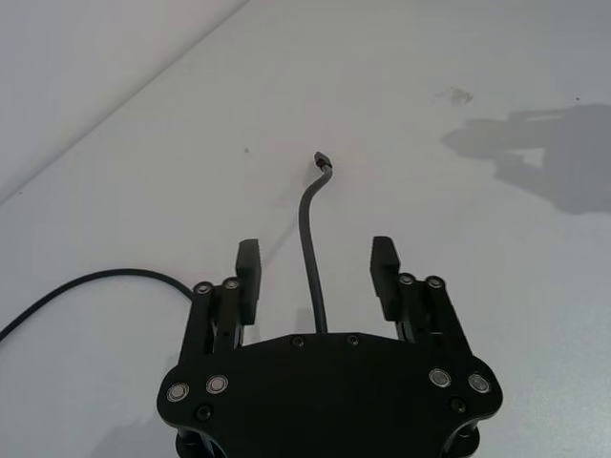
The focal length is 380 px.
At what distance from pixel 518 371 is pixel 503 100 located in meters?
0.238

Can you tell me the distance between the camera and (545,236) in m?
0.269

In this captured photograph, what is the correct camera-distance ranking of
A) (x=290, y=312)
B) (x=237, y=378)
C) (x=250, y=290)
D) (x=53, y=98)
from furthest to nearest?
(x=53, y=98) > (x=290, y=312) > (x=250, y=290) > (x=237, y=378)

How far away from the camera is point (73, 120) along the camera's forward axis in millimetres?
393

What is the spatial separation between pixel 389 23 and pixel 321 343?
1.388 feet

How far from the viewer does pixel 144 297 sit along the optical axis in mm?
301

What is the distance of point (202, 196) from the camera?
1.117ft

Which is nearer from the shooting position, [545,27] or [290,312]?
[290,312]

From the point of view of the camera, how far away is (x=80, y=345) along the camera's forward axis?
287 millimetres

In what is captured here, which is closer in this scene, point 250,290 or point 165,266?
point 250,290

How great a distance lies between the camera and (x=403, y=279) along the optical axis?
0.148 metres

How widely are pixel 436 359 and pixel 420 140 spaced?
261mm

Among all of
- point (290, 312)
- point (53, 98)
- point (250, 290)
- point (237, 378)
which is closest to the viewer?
point (237, 378)

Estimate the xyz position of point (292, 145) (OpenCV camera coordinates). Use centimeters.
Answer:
(-1.1, -8.1, 35.7)

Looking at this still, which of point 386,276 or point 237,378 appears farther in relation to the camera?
point 386,276

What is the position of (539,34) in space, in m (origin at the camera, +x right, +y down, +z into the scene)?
(0.239, -0.199, 0.378)

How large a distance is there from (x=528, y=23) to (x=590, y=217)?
23.9 centimetres

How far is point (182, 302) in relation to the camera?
292 millimetres

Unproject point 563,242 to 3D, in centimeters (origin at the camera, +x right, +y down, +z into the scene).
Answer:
(18.4, 0.9, 26.5)

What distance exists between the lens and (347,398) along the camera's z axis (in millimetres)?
94

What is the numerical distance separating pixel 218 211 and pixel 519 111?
0.922 feet

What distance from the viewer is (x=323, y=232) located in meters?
0.301

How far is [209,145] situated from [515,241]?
0.284 meters
